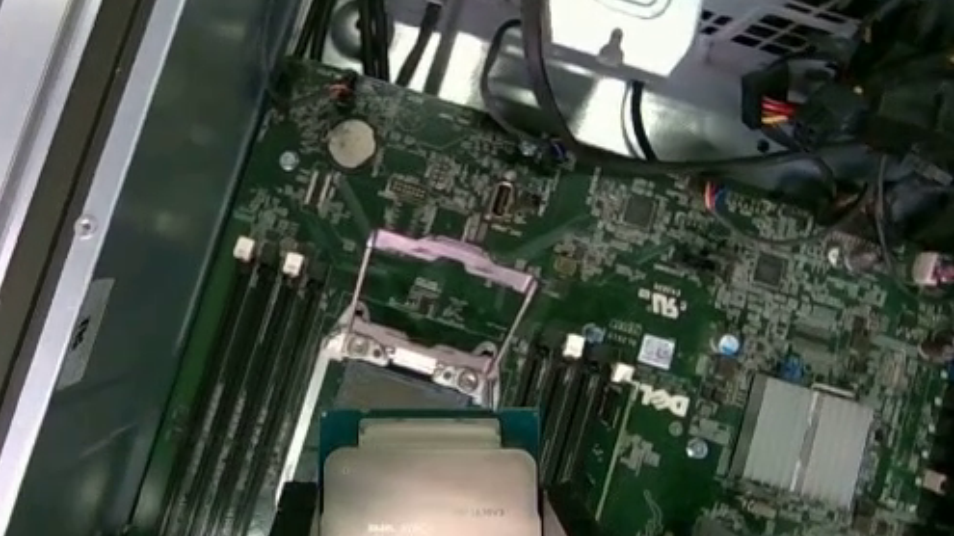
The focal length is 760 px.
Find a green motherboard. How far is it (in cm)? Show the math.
Location: (737, 388)
Edge pixels: (195, 316), (936, 420)
Size in pixels = √((936 - 195)² + (420 - 316)²) = 748 px
True size ≈ 30.5 cm
Distance from the camera = focal length · true size / size in pixels = 760 · 30.5 / 748 = 31.0 cm
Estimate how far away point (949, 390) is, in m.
0.31
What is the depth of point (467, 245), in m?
0.32
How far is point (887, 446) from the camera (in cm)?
30.6
